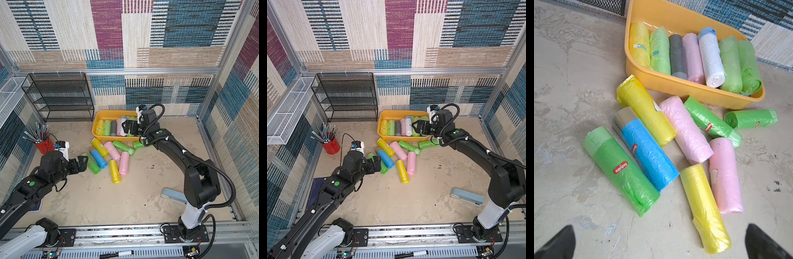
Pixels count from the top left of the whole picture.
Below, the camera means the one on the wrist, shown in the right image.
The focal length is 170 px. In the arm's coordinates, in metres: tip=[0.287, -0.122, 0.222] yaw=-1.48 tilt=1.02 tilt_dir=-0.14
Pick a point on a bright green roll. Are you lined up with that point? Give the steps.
Bright green roll: pixel (619, 169)
Going straight down, the gripper lands at: (615, 234)
Gap right in the image ≈ -0.009 m, ignoring height (the point only appears right of the landing spot because of the viewpoint)
Gap up in the image ≈ 0.081 m
Image right, in the arm's axes = (cos(yaw), sin(yaw)) = (cos(-1.48), sin(-1.48)) = (0.091, -0.996)
Image up, in the arm's axes = (-sin(yaw), cos(yaw)) = (0.996, 0.091)
Move = gap right · image right + gap up · image up = -0.009 · (0.091, -0.996) + 0.081 · (0.996, 0.091) = (0.080, 0.016) m
Goal = tip + move = (0.287, -0.122) + (0.080, 0.016) = (0.367, -0.106) m
Length of the move = √(0.080² + 0.016²) = 0.082 m
Lined up (within 0.02 m)? 0.082 ≥ 0.02, so no
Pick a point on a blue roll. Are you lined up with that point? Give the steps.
Blue roll: pixel (650, 156)
Going straight down, the gripper lands at: (615, 234)
Gap right in the image ≈ 0.038 m
Gap up in the image ≈ 0.106 m
Image right, in the arm's axes = (cos(yaw), sin(yaw)) = (cos(-1.48), sin(-1.48)) = (0.091, -0.996)
Image up, in the arm's axes = (-sin(yaw), cos(yaw)) = (0.996, 0.091)
Move = gap right · image right + gap up · image up = 0.038 · (0.091, -0.996) + 0.106 · (0.996, 0.091) = (0.109, -0.028) m
Goal = tip + move = (0.287, -0.122) + (0.109, -0.028) = (0.396, -0.150) m
Length of the move = √(0.109² + (-0.028)²) = 0.113 m
Lined up (within 0.02 m)? 0.113 ≥ 0.02, so no
